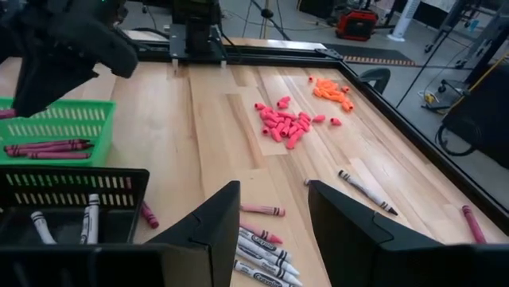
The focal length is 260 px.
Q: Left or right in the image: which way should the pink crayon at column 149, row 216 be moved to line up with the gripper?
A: right
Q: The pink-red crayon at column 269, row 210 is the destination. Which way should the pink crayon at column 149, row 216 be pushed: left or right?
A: right
